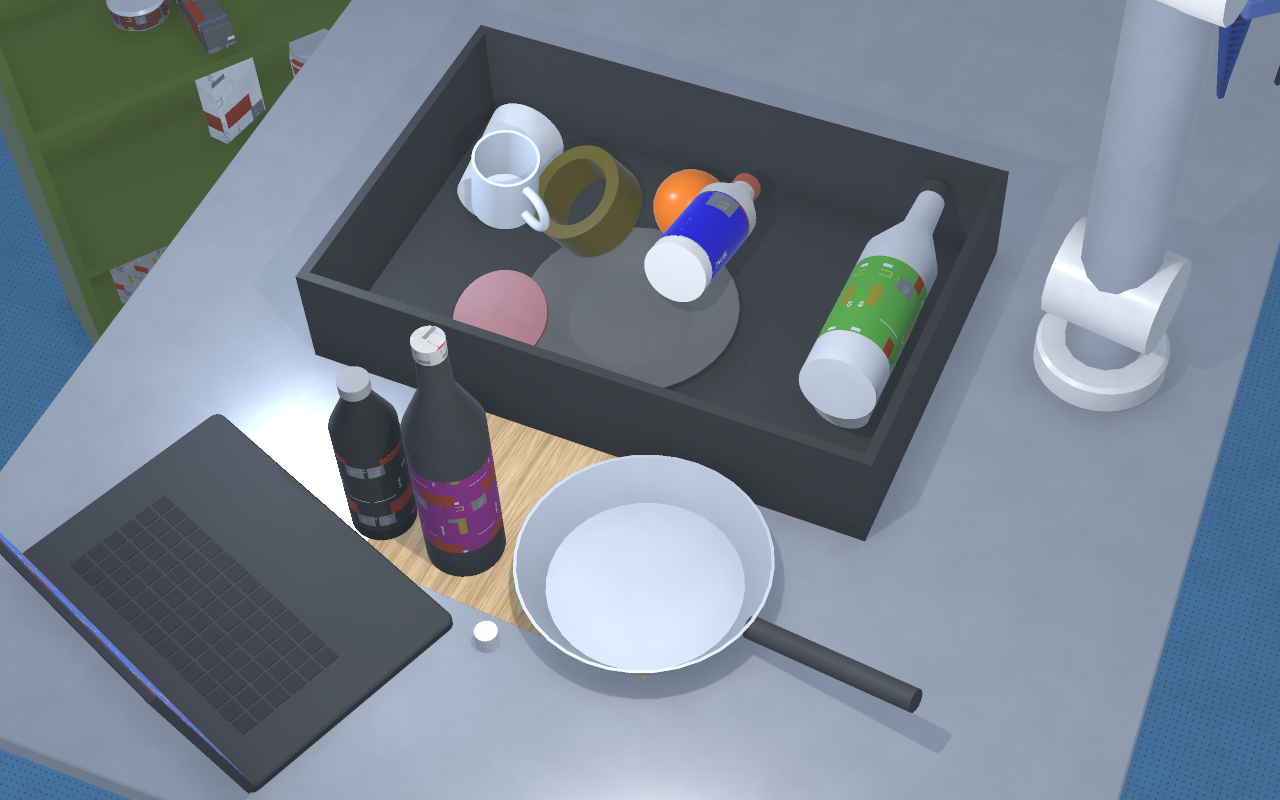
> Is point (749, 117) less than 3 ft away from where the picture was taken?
No
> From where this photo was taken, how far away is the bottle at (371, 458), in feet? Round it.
Approximately 6 ft
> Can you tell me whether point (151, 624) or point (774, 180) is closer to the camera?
Point (151, 624)
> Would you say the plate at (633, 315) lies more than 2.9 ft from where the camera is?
Yes
